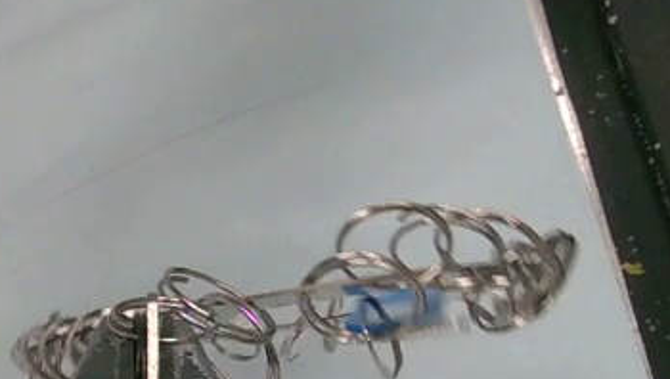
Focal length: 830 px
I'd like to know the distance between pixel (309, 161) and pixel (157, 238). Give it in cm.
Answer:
Roughly 9.1 cm
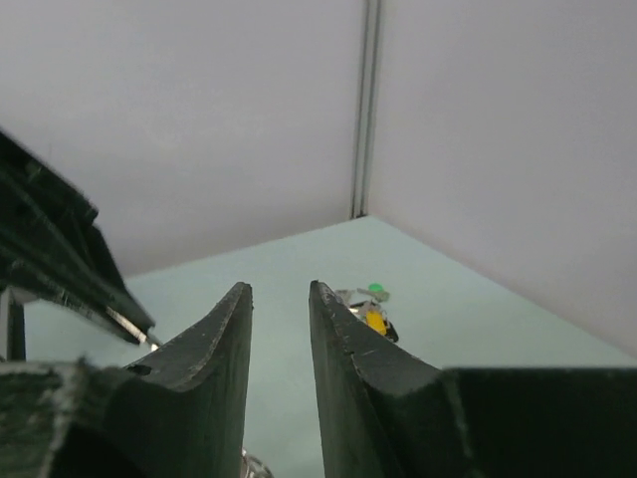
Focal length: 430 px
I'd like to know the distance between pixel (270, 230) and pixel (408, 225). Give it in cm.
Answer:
Roughly 29.3 cm
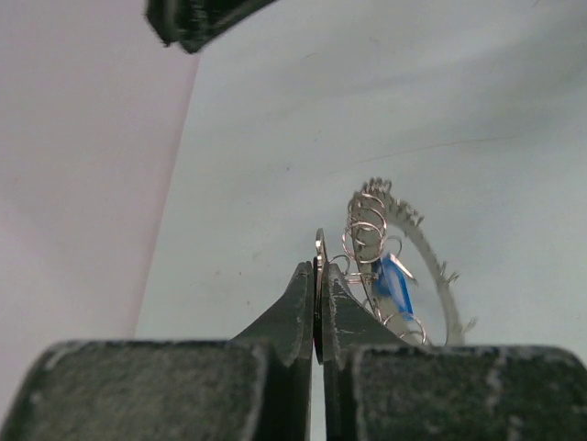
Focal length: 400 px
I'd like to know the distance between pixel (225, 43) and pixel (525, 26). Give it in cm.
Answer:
Roughly 55.4 cm
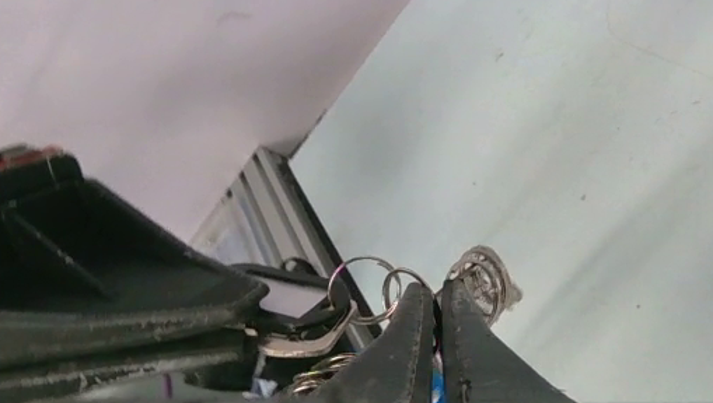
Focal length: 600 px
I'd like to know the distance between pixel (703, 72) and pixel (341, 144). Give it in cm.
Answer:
Roughly 37.7 cm
